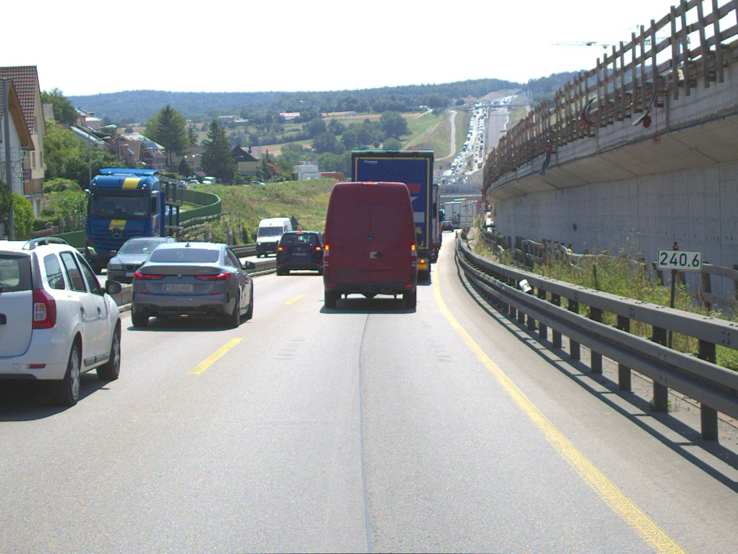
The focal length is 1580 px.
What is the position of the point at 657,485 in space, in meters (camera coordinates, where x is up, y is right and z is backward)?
(-1.34, 1.87, -10.25)

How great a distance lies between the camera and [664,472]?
1079 cm

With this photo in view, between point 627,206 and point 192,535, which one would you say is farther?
point 627,206

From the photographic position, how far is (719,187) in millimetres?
32295

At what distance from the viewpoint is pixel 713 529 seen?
8.72m

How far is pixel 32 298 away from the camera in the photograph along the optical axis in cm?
1327

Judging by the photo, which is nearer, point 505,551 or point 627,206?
point 505,551

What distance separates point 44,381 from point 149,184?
152ft

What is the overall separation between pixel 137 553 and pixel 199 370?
10687mm

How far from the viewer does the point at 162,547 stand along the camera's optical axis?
26.4ft

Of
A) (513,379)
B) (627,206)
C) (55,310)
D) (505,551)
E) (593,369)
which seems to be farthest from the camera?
(627,206)

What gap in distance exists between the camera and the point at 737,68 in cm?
2519

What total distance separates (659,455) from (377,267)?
20466 mm

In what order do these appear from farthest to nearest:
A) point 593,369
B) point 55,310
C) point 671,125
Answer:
1. point 671,125
2. point 593,369
3. point 55,310

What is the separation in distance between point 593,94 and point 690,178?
8456 mm

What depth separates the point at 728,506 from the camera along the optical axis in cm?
949

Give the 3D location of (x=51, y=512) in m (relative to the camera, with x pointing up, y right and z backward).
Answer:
(-1.33, -1.80, -8.95)

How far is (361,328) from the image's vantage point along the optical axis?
26.9m

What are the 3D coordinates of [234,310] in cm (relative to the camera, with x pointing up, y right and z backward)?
(-53, -219, -2565)

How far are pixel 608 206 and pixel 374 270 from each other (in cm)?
1950

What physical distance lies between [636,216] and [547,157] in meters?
15.4

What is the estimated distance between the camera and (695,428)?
13303 millimetres

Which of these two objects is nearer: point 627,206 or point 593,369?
point 593,369
